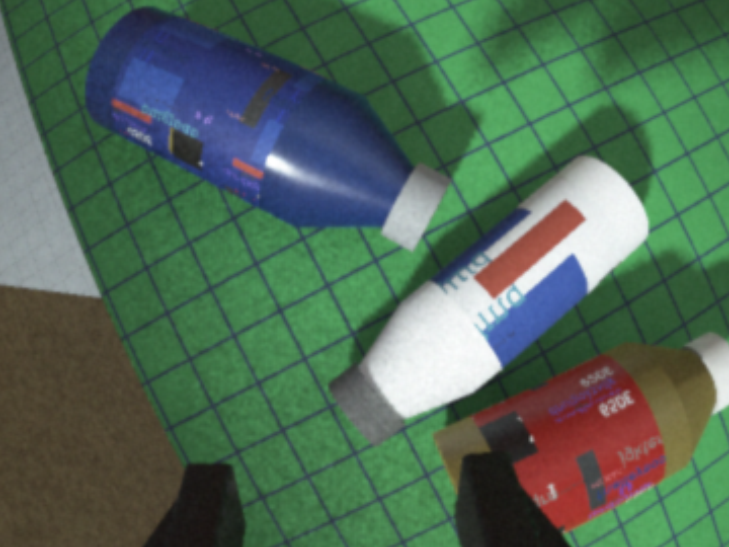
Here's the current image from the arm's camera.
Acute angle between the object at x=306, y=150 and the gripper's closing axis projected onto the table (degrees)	31
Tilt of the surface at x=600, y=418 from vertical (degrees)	61
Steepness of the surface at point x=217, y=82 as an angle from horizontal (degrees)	4
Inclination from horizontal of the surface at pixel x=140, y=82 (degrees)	20
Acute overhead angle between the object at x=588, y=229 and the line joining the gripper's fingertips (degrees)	37
